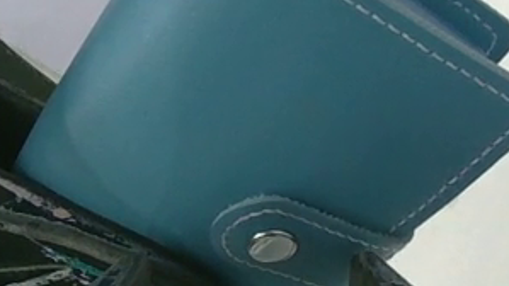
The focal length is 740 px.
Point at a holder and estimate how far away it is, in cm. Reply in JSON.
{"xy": [271, 96], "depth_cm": 12.7}
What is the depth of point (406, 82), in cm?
12.3
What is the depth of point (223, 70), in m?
0.125
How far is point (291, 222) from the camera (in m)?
0.142
